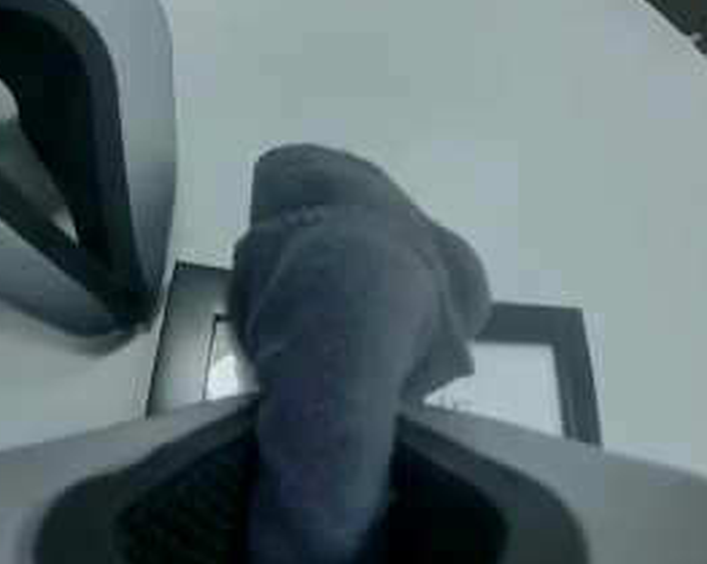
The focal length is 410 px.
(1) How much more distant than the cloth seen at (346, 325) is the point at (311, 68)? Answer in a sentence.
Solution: Measured from the camera, the point at (311, 68) sits behind the cloth seen at (346, 325) by 8.8cm.
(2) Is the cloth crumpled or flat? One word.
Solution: Crumpled
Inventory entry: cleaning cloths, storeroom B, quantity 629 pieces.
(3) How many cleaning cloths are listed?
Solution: 629 pieces
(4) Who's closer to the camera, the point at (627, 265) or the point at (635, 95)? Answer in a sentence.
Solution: From the camera's viewpoint, the closer of the point at (627, 265) and the point at (635, 95) is the point at (627, 265).
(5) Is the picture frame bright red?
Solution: No, the picture frame is dark, not bright red.
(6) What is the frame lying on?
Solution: The frame is lying on a pale, flat surface.
